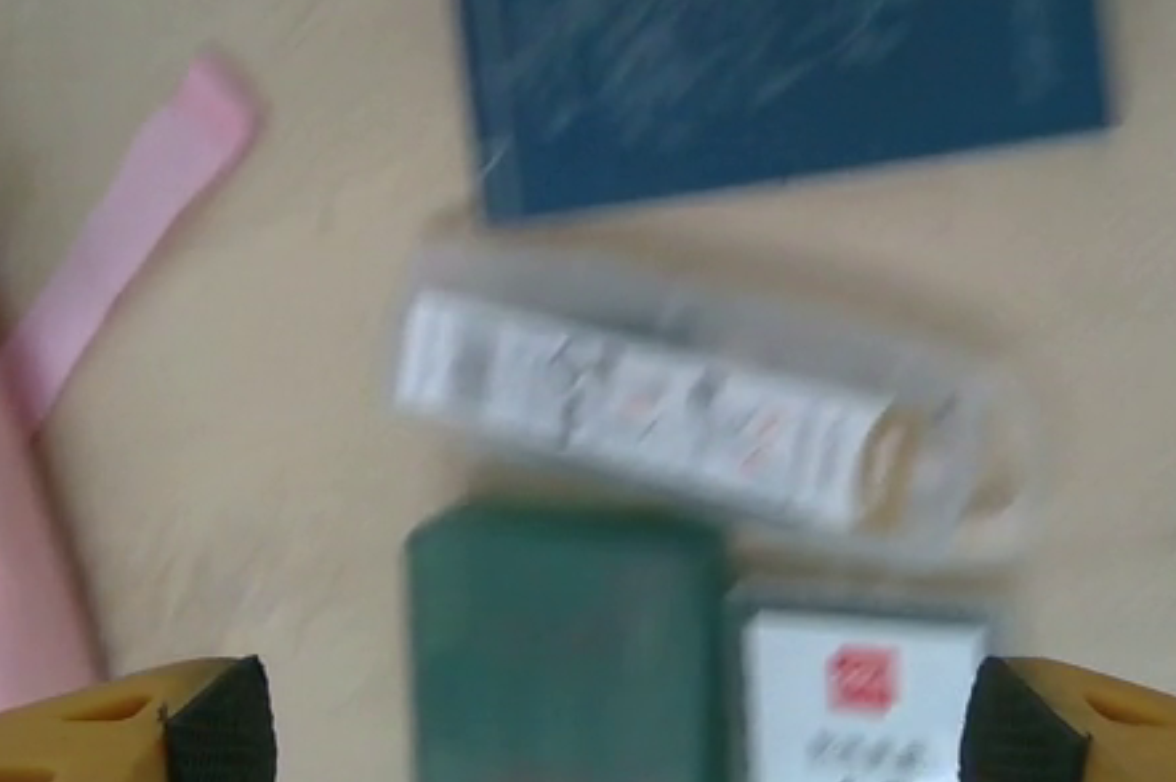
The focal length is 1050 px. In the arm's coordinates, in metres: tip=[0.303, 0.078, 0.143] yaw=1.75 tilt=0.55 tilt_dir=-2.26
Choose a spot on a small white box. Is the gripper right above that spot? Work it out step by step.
Small white box: at (855, 762)
Going straight down, the gripper lands at: (838, 475)
Error right in the picture ≈ 0.002 m
Error up in the picture ≈ -0.059 m
Picture right, in the arm's axes = (cos(yaw), sin(yaw)) = (cos(1.75), sin(1.75)) = (-0.178, 0.984)
Picture up, in the arm's axes = (-sin(yaw), cos(yaw)) = (-0.984, -0.178)
Move = error right × picture right + error up × picture up = 0.002 × (-0.178, 0.984) + (-0.059) × (-0.984, -0.178) = (0.058, 0.012) m
Goal = tip + move = (0.303, 0.078) + (0.058, 0.012) = (0.361, 0.090) m
Length of the move = √(0.058² + 0.012²) = 0.059 m
Lined up (within 0.02 m)? 0.059 ≥ 0.02, so no
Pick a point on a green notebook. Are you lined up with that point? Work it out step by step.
Green notebook: at (562, 735)
Going straight down, the gripper lands at: (838, 475)
Error right in the picture ≈ -0.059 m
Error up in the picture ≈ -0.061 m
Picture right, in the arm's axes = (cos(yaw), sin(yaw)) = (cos(1.75), sin(1.75)) = (-0.178, 0.984)
Picture up, in the arm's axes = (-sin(yaw), cos(yaw)) = (-0.984, -0.178)
Move = error right × picture right + error up × picture up = -0.059 × (-0.178, 0.984) + (-0.061) × (-0.984, -0.178) = (0.071, -0.047) m
Goal = tip + move = (0.303, 0.078) + (0.071, -0.047) = (0.374, 0.031) m
Length of the move = √(0.071² + (-0.047)²) = 0.085 m
Lined up (within 0.02 m)? 0.085 ≥ 0.02, so no
